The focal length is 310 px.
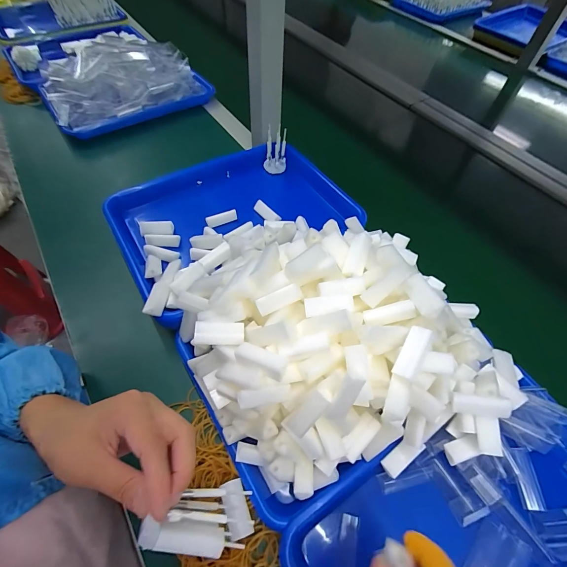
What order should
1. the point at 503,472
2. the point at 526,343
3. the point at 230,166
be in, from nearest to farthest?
the point at 503,472
the point at 230,166
the point at 526,343

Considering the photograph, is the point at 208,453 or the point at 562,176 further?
the point at 562,176

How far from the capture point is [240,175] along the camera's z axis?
1.856ft

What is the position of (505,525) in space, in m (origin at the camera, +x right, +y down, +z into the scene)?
(0.211, 0.229, 0.298)

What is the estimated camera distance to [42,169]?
2.276ft

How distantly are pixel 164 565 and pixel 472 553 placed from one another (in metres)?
0.284

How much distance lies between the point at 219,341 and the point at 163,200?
0.325m

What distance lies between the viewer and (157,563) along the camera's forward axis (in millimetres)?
286

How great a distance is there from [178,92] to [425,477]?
0.841 m

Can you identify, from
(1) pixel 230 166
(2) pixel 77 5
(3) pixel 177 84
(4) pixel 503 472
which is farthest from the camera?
(2) pixel 77 5

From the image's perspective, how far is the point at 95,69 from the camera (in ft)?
2.164

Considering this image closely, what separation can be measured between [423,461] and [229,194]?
1.610 feet

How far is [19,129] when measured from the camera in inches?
28.15

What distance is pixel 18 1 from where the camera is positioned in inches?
42.00

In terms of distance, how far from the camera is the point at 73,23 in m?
0.914

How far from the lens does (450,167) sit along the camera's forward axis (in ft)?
4.110

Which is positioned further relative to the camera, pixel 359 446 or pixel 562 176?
pixel 562 176

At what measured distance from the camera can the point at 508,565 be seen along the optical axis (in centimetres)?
28.9

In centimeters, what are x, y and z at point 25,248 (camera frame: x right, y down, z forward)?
(-121.2, -16.6, 147.7)

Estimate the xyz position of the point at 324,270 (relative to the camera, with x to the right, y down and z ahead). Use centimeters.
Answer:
(4.0, -1.2, 30.9)

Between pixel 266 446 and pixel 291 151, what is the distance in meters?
0.470

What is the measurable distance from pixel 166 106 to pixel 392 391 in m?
0.757

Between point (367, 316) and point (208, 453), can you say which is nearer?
point (367, 316)
